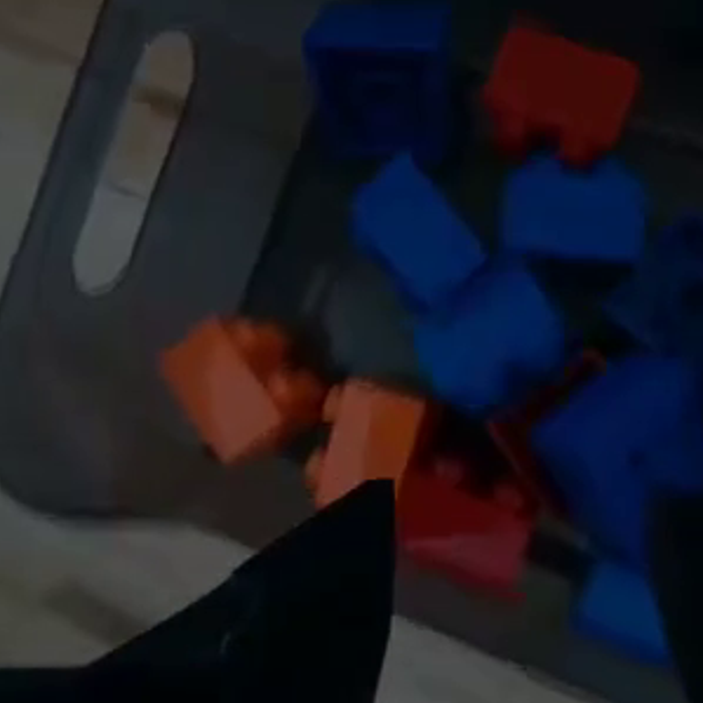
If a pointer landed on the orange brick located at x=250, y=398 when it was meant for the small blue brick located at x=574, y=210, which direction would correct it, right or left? Right.
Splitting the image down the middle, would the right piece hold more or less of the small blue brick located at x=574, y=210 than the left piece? More.
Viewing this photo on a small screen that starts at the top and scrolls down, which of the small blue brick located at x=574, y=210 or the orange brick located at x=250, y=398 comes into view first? The small blue brick.
